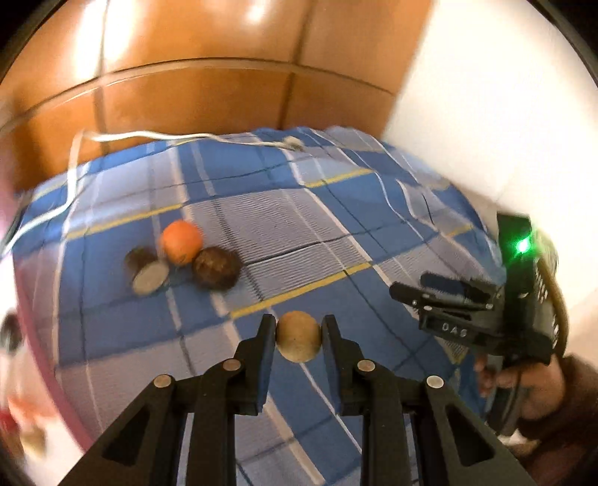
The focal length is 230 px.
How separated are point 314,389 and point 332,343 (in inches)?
3.63

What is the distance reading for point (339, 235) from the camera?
27.8 cm

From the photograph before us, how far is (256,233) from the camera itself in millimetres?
250

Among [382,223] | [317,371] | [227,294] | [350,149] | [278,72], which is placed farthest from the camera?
[350,149]

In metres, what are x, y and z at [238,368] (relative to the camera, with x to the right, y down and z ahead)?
(-0.020, 0.037, 0.071)

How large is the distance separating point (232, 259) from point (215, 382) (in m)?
0.140

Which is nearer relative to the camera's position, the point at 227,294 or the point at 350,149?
the point at 227,294

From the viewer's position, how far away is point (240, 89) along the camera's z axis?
35.6 cm

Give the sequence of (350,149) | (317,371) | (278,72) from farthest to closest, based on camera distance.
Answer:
(350,149), (278,72), (317,371)

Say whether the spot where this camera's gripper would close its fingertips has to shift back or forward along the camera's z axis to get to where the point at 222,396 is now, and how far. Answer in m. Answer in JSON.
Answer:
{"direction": "back", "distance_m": 0.074}

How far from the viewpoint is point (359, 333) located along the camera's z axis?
19.6 centimetres

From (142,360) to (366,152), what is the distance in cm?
57.2

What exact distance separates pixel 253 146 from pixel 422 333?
34.8 cm

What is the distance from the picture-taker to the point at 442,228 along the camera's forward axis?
0.362m

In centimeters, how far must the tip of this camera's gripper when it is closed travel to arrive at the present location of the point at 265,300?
7.4

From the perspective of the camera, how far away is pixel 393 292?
0.712 ft

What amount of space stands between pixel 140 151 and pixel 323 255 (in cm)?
35.4

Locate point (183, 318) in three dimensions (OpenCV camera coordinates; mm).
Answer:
(-94, 48, 169)

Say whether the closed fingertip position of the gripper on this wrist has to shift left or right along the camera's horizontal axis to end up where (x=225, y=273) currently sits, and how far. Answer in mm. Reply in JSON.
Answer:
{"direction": "left", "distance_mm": 59}

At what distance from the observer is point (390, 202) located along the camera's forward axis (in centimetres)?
36.0

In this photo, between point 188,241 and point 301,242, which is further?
point 301,242

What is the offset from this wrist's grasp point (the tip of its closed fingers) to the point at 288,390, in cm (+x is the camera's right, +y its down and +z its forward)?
(-0.6, 6.1, 2.0)

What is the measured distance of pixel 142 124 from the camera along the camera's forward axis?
29.9 cm

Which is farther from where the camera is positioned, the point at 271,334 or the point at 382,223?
the point at 382,223

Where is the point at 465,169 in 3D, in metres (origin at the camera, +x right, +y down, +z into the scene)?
(0.464, -0.250, 0.471)

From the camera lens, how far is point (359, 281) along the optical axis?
9.31 inches

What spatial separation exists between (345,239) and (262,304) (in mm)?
136
